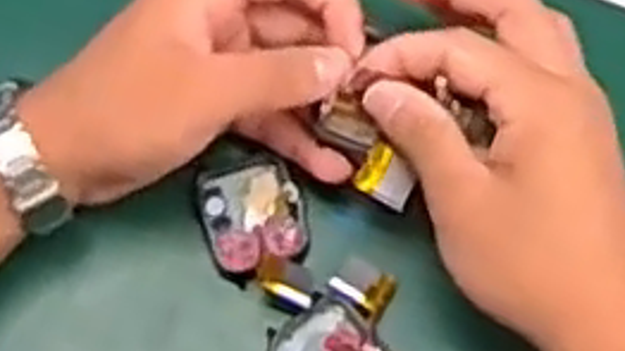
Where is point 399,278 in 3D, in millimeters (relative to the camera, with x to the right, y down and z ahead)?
(33, 39, 521)

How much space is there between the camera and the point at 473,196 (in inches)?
17.96

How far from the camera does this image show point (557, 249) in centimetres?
43.9

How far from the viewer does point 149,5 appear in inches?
18.94

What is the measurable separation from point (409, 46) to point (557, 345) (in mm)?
114

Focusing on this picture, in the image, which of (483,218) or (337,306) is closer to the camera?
(483,218)

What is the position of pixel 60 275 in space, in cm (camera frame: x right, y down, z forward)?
(-9.4, 3.7, 51.5)

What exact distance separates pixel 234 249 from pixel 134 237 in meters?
0.039

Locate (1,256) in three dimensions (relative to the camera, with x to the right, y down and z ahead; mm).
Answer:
(-111, 29, 491)

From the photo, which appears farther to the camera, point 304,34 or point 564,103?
point 304,34

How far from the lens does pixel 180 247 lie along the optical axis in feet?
1.714

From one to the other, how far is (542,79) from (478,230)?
55 mm

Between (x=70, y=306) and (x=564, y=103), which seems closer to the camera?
(x=564, y=103)

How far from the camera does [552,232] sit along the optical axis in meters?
0.439

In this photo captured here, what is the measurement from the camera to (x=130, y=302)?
515 mm

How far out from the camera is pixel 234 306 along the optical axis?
516mm

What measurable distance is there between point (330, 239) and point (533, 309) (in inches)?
4.14

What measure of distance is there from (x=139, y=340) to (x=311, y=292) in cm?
6.6

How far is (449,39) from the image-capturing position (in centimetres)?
47.3

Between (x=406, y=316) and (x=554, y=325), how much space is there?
8.8cm

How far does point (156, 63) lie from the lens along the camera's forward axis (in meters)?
0.476
